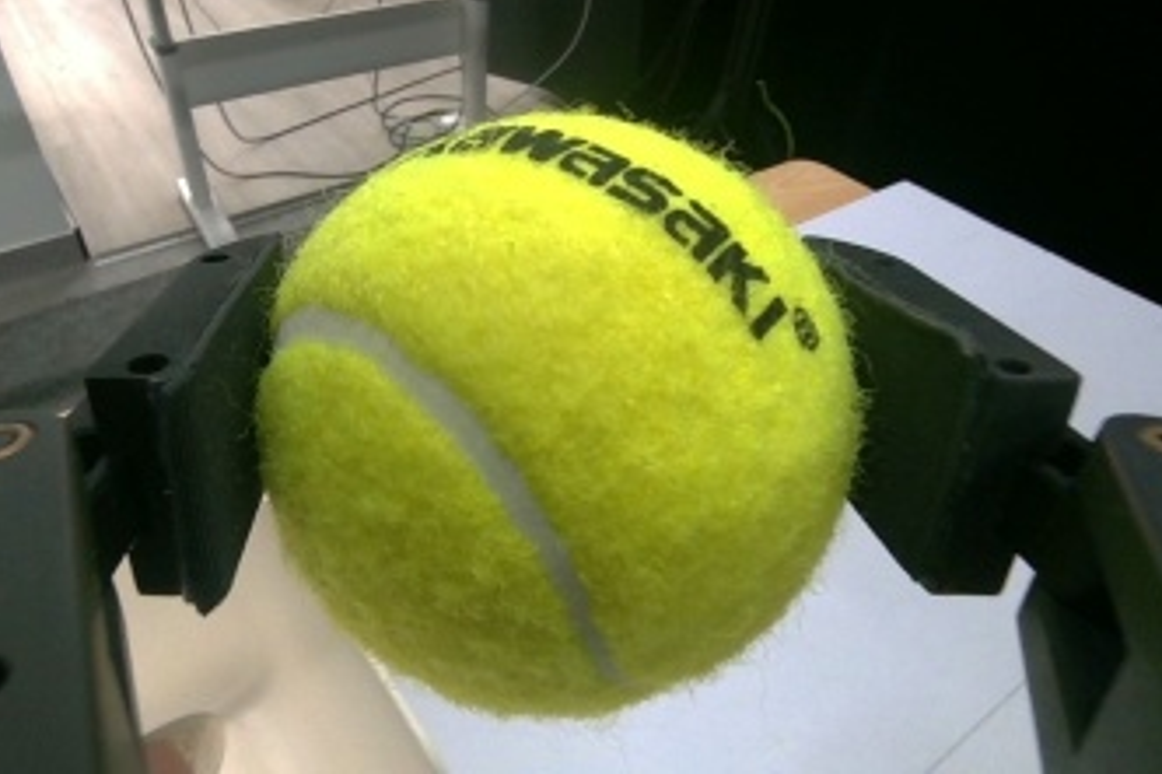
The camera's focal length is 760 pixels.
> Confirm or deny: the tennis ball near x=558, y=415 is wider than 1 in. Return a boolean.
True
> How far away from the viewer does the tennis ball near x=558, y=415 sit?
Roughly 5.6 cm from the viewpoint.
